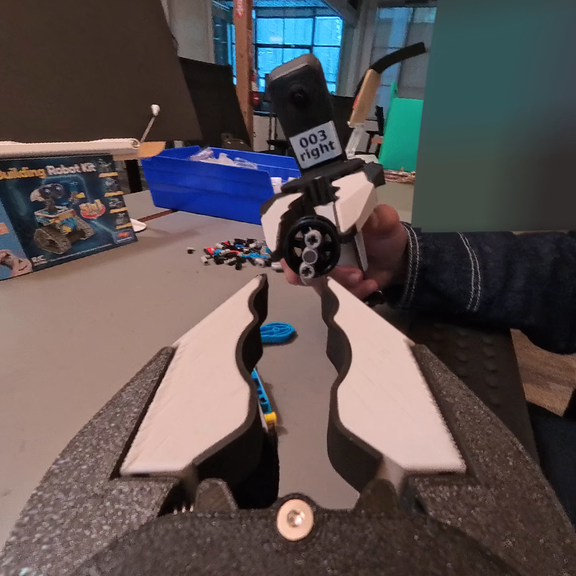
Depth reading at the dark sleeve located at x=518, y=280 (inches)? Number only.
12.3
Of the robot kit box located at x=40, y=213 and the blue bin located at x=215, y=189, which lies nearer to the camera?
robot kit box
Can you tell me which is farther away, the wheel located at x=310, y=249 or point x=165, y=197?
point x=165, y=197
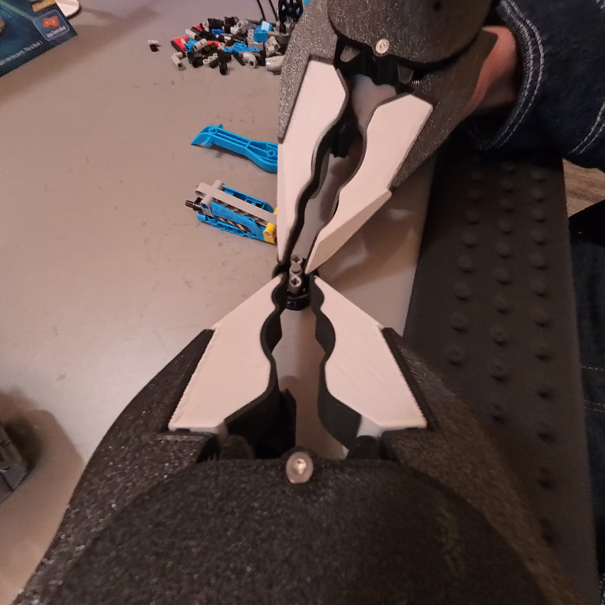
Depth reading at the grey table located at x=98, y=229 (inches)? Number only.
7.7
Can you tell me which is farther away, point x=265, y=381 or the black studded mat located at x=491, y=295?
black studded mat located at x=491, y=295
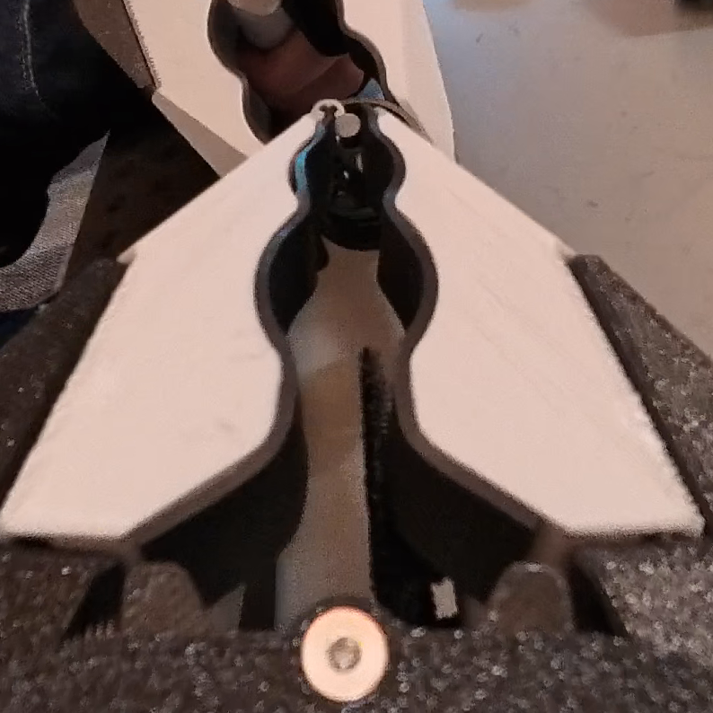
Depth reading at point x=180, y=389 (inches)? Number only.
3.1
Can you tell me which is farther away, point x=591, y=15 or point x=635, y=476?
point x=591, y=15
